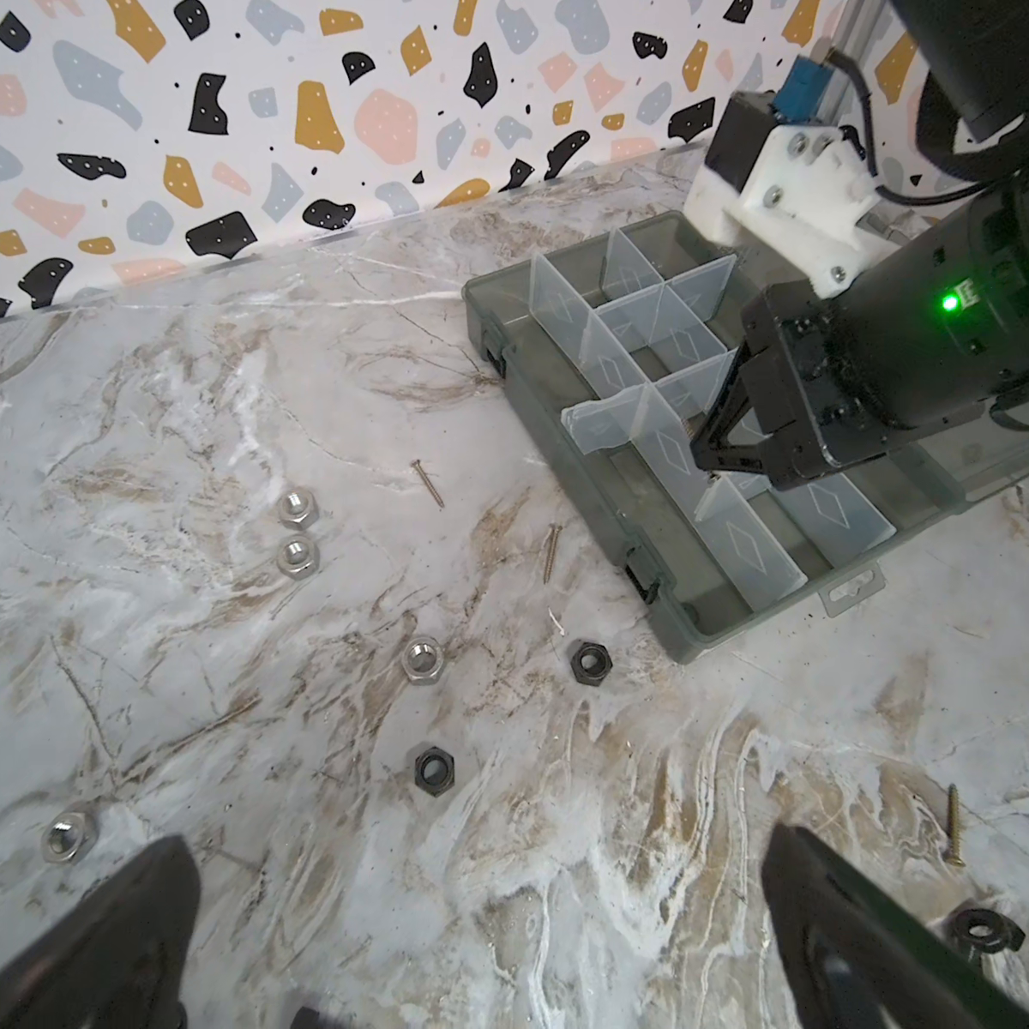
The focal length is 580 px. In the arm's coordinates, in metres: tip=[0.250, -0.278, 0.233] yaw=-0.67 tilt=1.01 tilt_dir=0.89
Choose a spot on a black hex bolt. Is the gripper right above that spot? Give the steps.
Black hex bolt: pixel (435, 766)
Where the gripper would land: (474, 903)
Gap right in the picture ~ -0.021 m
Gap up in the picture ~ 0.061 m
Picture right, in the arm's axes = (cos(yaw), sin(yaw)) = (cos(-0.67), sin(-0.67)) = (0.784, -0.621)
Picture up, in the arm's axes = (-sin(yaw), cos(yaw)) = (0.621, 0.784)
Move = gap right * picture right + gap up * picture up = -0.021 * (0.784, -0.621) + 0.061 * (0.621, 0.784) = (0.021, 0.061) m
New position = tip + move = (0.250, -0.278) + (0.021, 0.061) = (0.271, -0.217) m
Distance to move = sqrt(0.021**2 + 0.061**2) = 0.065 m
Lined up (within 0.02 m)? 0.065 >= 0.02, so no
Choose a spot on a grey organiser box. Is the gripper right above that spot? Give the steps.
Grey organiser box: pixel (606, 327)
Where the gripper would land: (474, 903)
Gap right in the picture ~ 0.091 m
Gap up in the picture ~ 0.314 m
Picture right, in the arm's axes = (cos(yaw), sin(yaw)) = (cos(-0.67), sin(-0.67)) = (0.784, -0.621)
Picture up, in the arm's axes = (-sin(yaw), cos(yaw)) = (0.621, 0.784)
Move = gap right * picture right + gap up * picture up = 0.091 * (0.784, -0.621) + 0.314 * (0.621, 0.784) = (0.266, 0.190) m
New position = tip + move = (0.250, -0.278) + (0.266, 0.190) = (0.516, -0.088) m
Distance to move = sqrt(0.266**2 + 0.190**2) = 0.327 m
Lined up (within 0.02 m)? 0.327 >= 0.02, so no
